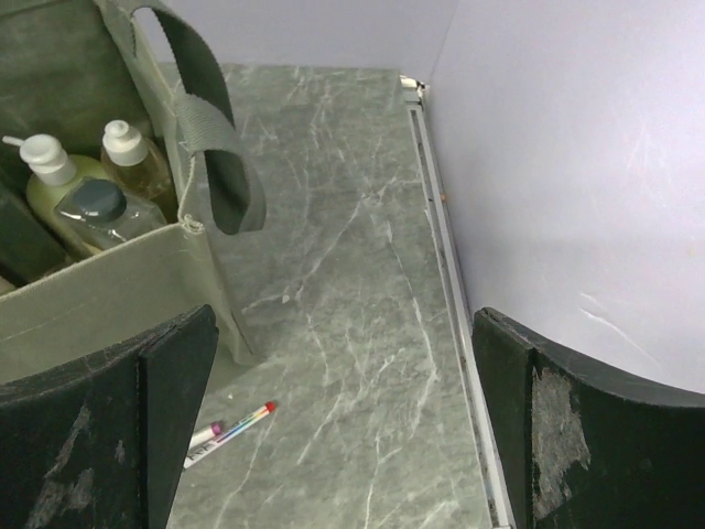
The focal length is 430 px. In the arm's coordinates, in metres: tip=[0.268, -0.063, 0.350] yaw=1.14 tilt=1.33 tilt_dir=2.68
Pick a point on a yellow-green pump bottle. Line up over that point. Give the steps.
Yellow-green pump bottle: at (44, 182)
Where the gripper would land: (316, 415)
Gap right in the image ~ -0.255 m
Gap up in the image ~ 0.177 m
Image right, in the arm's axes = (cos(yaw), sin(yaw)) = (cos(1.14), sin(1.14)) = (0.418, 0.909)
Image up, in the arm's axes = (-sin(yaw), cos(yaw)) = (-0.909, 0.418)
Move = gap right * image right + gap up * image up = -0.255 * (0.418, 0.909) + 0.177 * (-0.909, 0.418) = (-0.267, -0.158) m
Target = tip + move = (0.268, -0.063) + (-0.267, -0.158) = (0.001, -0.221) m
Distance to move = sqrt((-0.267)**2 + (-0.158)**2) = 0.310 m
Already lined up (within 0.02 m)? 0.310 >= 0.02, so no
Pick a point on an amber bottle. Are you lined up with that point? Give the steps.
Amber bottle: at (132, 160)
Where the gripper would land: (316, 415)
Gap right in the image ~ -0.171 m
Gap up in the image ~ 0.185 m
Image right, in the arm's axes = (cos(yaw), sin(yaw)) = (cos(1.14), sin(1.14)) = (0.418, 0.909)
Image up, in the arm's axes = (-sin(yaw), cos(yaw)) = (-0.909, 0.418)
Move = gap right * image right + gap up * image up = -0.171 * (0.418, 0.909) + 0.185 * (-0.909, 0.418) = (-0.240, -0.078) m
Target = tip + move = (0.268, -0.063) + (-0.240, -0.078) = (0.028, -0.141) m
Distance to move = sqrt((-0.240)**2 + (-0.078)**2) = 0.252 m
Lined up (within 0.02 m)? 0.252 >= 0.02, so no
